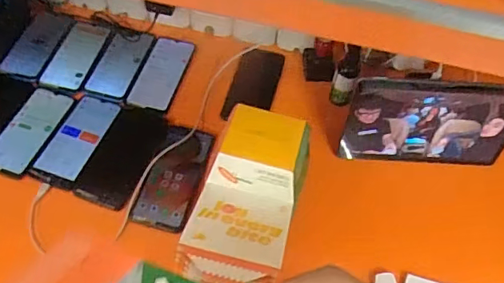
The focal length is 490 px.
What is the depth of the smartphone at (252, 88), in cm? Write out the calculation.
Opposite edges: (250, 51), (227, 119)
Physical size across the line of sight ≈ 12.4 cm
Apparent size = √((250 − 227)² + (119 − 51)²) = 72 px
Distance from the camera = focal length × physical size ÷ apparent size = 490 × 12.4 ÷ 72 = 84.4 cm
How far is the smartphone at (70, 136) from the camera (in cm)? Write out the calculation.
Opposite edges: (101, 99), (48, 181)
Physical size across the line of sight ≈ 15.1 cm
Apparent size = √((101 − 48)² + (181 − 99)²) = 98 px
Distance from the camera = focal length × physical size ÷ apparent size = 490 × 15.1 ÷ 98 = 75.5 cm
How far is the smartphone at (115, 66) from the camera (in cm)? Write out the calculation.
Opposite edges: (143, 34), (109, 97)
Physical size across the line of sight ≈ 12.3 cm
Apparent size = √((143 − 109)² + (97 − 34)²) = 72 px
Distance from the camera = focal length × physical size ÷ apparent size = 490 × 12.3 ÷ 72 = 83.7 cm
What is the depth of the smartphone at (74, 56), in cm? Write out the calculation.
Opposite edges: (91, 24), (56, 87)
Physical size across the line of sight ≈ 12.5 cm
Apparent size = √((91 − 56)² + (87 − 24)²) = 72 px
Distance from the camera = focal length × physical size ÷ apparent size = 490 × 12.5 ÷ 72 = 85.1 cm
